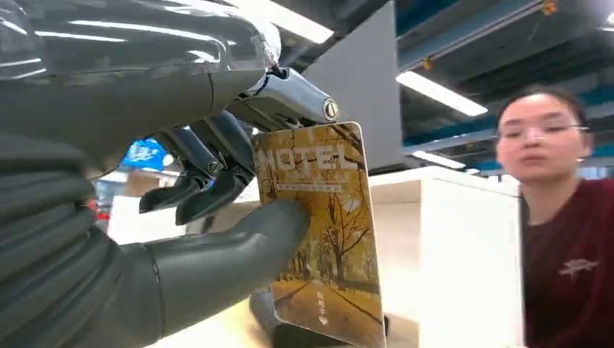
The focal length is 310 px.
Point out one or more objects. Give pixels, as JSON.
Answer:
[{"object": "hotel card", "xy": [325, 233]}]

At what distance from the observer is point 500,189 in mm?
472
